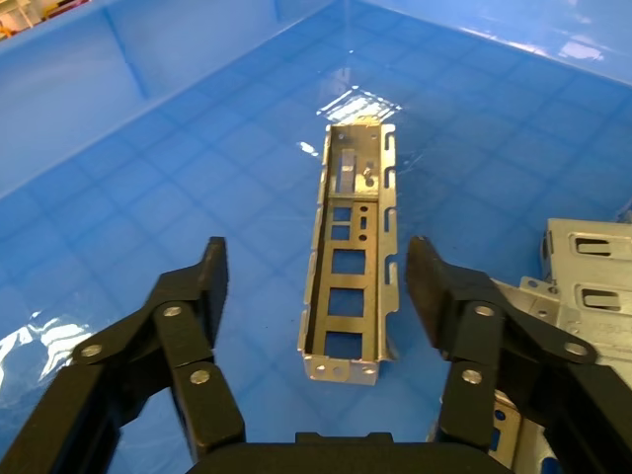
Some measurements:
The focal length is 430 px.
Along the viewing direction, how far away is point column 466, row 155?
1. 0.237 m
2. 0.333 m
1.
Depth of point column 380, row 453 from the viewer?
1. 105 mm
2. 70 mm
2.
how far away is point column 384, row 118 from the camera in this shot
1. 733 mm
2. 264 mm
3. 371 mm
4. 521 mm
2.
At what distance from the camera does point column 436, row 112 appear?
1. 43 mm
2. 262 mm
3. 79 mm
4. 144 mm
2.
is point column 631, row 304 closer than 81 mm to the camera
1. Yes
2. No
2.
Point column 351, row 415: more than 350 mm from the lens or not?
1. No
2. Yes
1.
